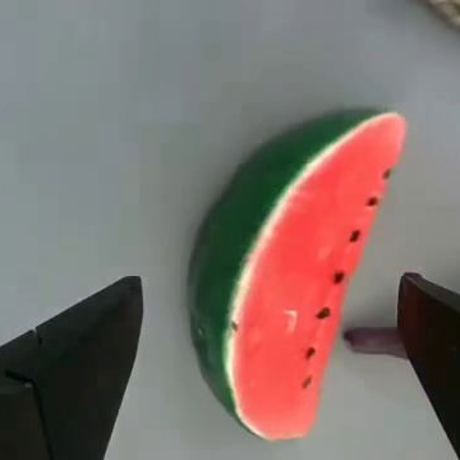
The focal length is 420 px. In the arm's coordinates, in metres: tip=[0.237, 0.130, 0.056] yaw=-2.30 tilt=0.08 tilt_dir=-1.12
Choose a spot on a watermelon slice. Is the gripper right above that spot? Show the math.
Watermelon slice: at (293, 276)
Spot straight below the gripper: (269, 258)
Gap right in the picture ≈ 0.010 m
Gap up in the picture ≈ -0.010 m
Picture right, in the arm's axes = (cos(yaw), sin(yaw)) = (cos(-2.30), sin(-2.30)) = (-0.666, -0.746)
Picture up, in the arm's axes = (-sin(yaw), cos(yaw)) = (0.746, -0.666)
Move = gap right · picture right + gap up · picture up = 0.010 · (-0.666, -0.746) + (-0.010) · (0.746, -0.666) = (-0.014, -0.001) m
Goal = tip + move = (0.237, 0.130) + (-0.014, -0.001) = (0.223, 0.129) m
Length of the move = √((-0.014)² + (-0.001)²) = 0.014 m
Lined up (within 0.02 m)? 0.014 < 0.02, so yes
